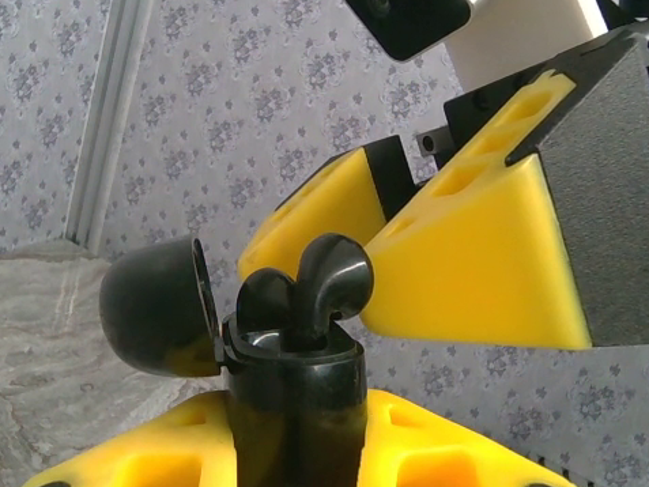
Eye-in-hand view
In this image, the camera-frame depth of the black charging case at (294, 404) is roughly 0.075 m.
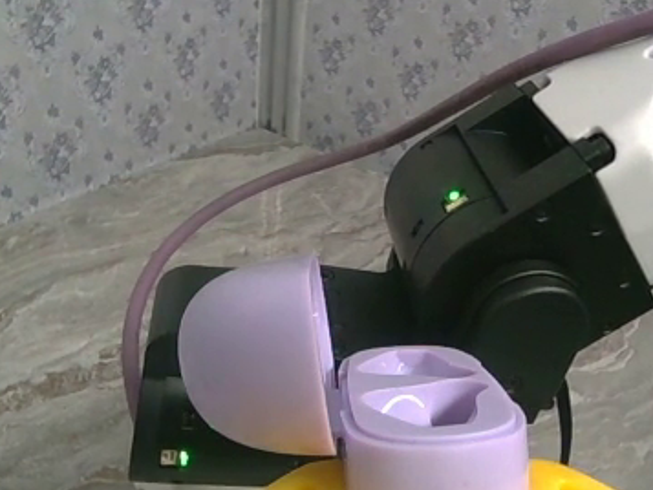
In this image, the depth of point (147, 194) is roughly 0.763 m.
